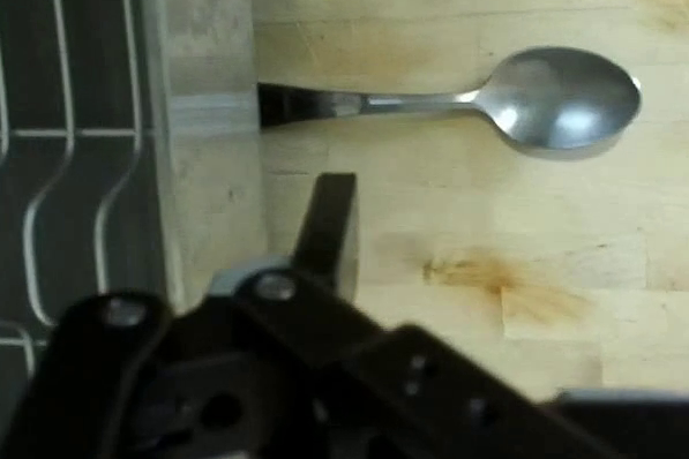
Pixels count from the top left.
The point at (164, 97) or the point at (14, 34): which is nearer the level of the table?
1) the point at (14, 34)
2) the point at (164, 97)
1
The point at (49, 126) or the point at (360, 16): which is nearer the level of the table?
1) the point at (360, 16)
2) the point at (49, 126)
1
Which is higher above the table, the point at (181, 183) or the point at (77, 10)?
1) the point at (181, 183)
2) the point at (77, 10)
1
